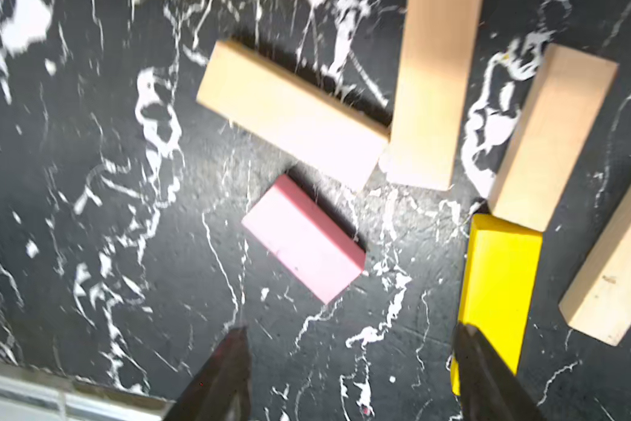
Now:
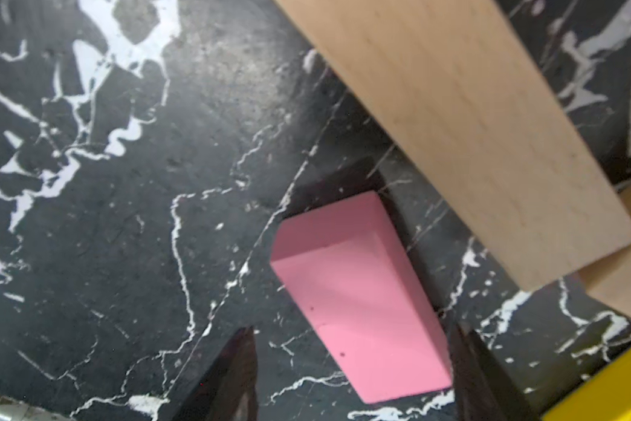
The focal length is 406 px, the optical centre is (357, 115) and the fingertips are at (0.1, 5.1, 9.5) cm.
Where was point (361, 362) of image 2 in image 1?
[313, 276]
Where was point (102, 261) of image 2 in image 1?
[181, 268]
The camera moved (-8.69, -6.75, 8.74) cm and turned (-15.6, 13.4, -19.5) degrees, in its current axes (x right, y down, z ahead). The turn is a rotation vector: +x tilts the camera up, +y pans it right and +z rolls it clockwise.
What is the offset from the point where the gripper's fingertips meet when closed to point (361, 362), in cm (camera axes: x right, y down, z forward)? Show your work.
In image 1: (313, 276)
Lens distortion: small
With the camera's turn undone = (313, 276) rotated by (15.6, -13.4, 19.5) degrees = (186, 126)
Disparity in y = 126 - 362 = -236 px
Pixels from centre = 126 - 115 = 11 px
Depth = (focal length * move down - pixels from centre * move ahead) / disparity = (406 * (-6.75) - 11 * 8.74) / (-236) = (-2740.5 - 96.14) / (-236) = -2836.64 / (-236) = 12.0 cm
Right of the camera ≈ 0.1 cm
Down from the camera ≈ 6.8 cm
From the fingertips = (right, down, depth) - fingertips = (0.1, 6.8, 12.0) - (0.1, 5.1, 9.5) = (0.0, 1.7, 2.5) cm
Between the fingers? no
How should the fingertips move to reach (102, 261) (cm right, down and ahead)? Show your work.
In image 1: (181, 268)
Lens distortion: small
With the camera's turn undone = (181, 268) rotated by (15.6, -13.4, 19.5) degrees = (37, 76)
Disparity in y = 76 - 261 = -185 px
Pixels from centre = 76 - 115 = -39 px
Depth = (focal length * move down - pixels from centre * move ahead) / disparity = (406 * (-6.75) - (-39) * 8.74) / (-185) = (-2740.5 - (-340.86)) / (-185) = -2399.64 / (-185) = 13.0 cm
Right of the camera ≈ -8.1 cm
Down from the camera ≈ 4.3 cm
From the fingertips = (right, down, depth) - fingertips = (-8.1, 4.3, 13.0) - (0.1, 5.1, 9.5) = (-8.2, -0.8, 3.5) cm
Between the fingers? no
